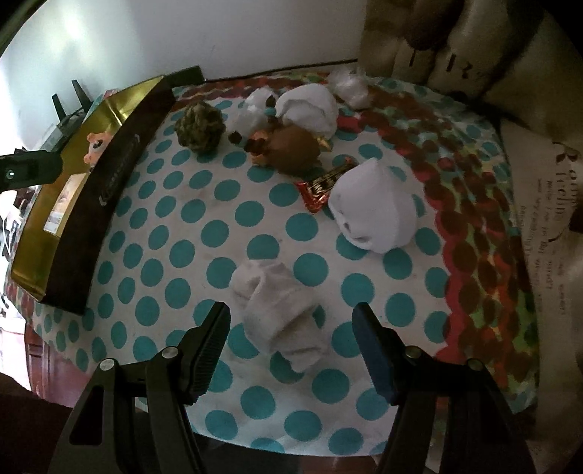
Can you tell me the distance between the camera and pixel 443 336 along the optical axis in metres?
0.130

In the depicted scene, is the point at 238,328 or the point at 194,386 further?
the point at 238,328

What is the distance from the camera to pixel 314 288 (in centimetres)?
15.5

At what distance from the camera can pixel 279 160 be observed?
0.179 m

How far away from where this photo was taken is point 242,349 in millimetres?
139

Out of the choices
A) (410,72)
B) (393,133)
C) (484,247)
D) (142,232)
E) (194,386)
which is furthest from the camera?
(410,72)

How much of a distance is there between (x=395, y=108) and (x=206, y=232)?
0.266 metres

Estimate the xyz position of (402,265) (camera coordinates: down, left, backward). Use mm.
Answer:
(21, -82, -156)

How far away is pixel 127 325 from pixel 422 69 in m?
0.471

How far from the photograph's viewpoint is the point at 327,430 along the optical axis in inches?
4.34

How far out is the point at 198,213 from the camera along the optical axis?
0.189 m

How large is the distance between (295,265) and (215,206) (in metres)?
0.088

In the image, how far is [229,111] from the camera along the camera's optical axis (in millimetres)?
256

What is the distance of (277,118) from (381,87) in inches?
7.86

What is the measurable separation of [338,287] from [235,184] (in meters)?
0.125

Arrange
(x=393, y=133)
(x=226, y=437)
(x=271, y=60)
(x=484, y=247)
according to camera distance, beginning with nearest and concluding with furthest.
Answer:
(x=226, y=437) → (x=484, y=247) → (x=393, y=133) → (x=271, y=60)

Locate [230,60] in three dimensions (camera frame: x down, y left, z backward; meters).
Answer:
(-0.292, 0.099, -0.292)

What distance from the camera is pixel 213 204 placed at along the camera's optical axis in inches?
7.54

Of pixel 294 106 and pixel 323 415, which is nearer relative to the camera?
pixel 323 415

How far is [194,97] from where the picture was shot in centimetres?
28.6

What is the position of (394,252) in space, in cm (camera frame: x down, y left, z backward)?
(1.1, -7.7, -16.2)

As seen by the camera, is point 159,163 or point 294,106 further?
point 159,163
